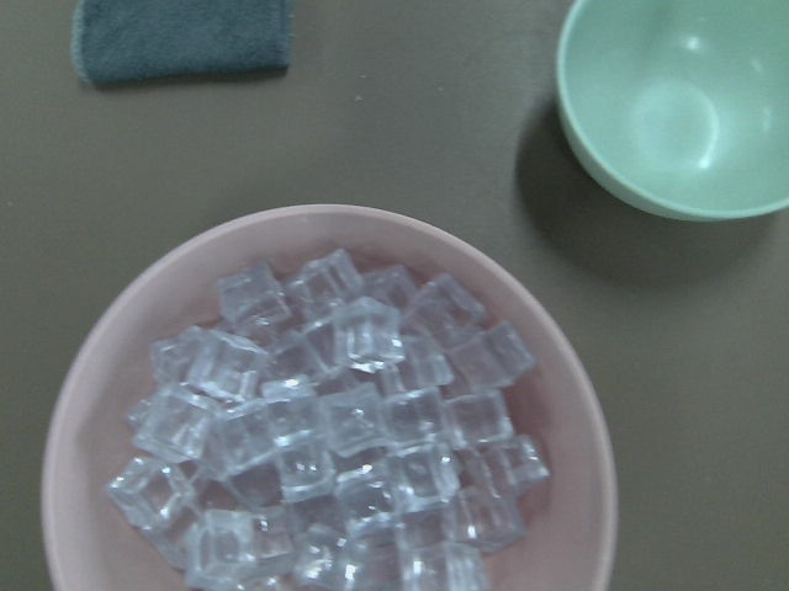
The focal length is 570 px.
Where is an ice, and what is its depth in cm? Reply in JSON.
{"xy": [367, 344], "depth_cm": 22.4}
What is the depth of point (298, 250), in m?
0.235
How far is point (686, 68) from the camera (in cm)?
30.2
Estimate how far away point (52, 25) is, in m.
0.337
